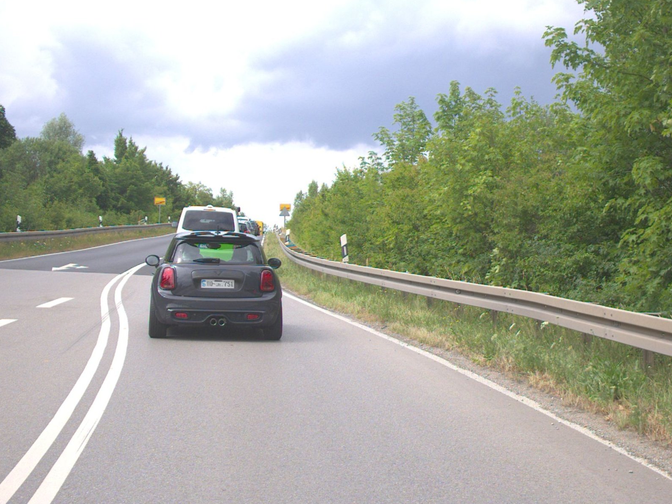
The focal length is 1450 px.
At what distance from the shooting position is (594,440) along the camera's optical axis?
10523 mm

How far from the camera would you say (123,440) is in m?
10.2

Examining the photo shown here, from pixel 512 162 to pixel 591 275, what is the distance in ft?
16.8

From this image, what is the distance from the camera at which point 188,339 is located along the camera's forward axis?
62.1 feet

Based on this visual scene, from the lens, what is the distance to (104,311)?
77.8 feet

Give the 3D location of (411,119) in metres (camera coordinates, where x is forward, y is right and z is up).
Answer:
(39.08, 2.03, 3.53)

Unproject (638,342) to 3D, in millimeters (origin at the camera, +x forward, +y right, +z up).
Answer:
(12991, 2708, -804)

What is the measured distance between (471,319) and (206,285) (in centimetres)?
431

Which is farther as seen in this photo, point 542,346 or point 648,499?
point 542,346

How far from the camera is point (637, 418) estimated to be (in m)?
11.1

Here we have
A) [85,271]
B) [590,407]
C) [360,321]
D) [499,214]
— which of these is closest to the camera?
[590,407]

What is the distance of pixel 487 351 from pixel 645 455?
7217 millimetres

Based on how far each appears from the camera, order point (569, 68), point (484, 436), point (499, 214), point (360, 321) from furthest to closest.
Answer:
point (499, 214) > point (360, 321) > point (569, 68) > point (484, 436)

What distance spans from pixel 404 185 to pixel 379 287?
688 cm

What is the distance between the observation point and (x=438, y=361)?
1657 cm

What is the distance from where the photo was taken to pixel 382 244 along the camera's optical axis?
35000mm

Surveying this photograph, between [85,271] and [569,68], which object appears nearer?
[569,68]

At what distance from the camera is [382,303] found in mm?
25233

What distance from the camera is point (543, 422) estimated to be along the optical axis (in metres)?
11.5

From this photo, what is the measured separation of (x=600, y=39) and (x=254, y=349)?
5999 mm

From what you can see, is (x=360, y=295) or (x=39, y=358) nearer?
(x=39, y=358)

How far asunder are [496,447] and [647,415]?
4.20 feet

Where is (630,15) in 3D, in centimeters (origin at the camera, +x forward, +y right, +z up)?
(1888, 384, 306)
